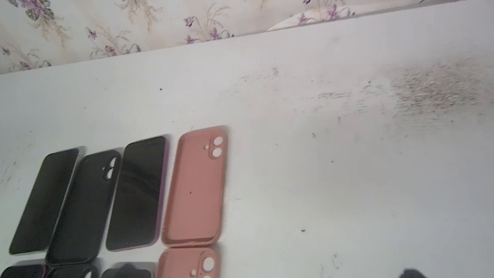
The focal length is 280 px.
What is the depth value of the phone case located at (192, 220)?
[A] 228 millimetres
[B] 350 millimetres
B
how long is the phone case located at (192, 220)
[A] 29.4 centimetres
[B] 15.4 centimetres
B
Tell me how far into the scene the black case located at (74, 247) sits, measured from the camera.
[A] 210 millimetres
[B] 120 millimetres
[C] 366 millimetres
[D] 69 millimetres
C
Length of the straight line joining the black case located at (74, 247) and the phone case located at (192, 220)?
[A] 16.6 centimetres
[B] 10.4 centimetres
A
